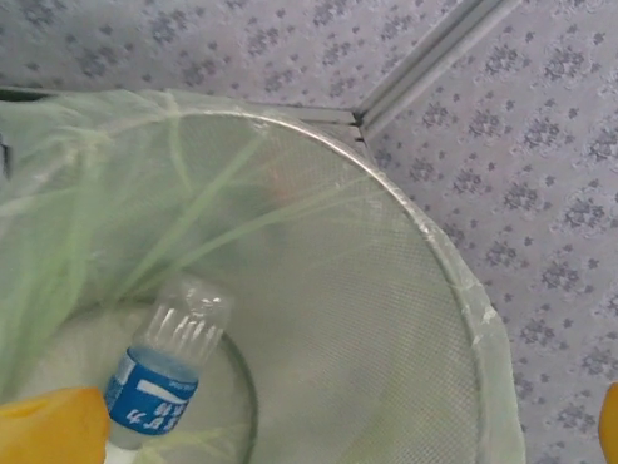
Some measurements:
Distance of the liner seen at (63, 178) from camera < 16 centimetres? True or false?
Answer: False
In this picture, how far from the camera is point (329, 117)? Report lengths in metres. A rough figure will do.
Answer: 0.78 metres
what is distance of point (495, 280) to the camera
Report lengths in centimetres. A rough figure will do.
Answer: 68 centimetres
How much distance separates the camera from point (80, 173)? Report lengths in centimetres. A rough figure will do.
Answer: 22 centimetres
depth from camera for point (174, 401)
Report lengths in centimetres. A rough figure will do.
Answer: 38 centimetres
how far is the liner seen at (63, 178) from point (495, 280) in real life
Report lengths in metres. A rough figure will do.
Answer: 0.60 metres
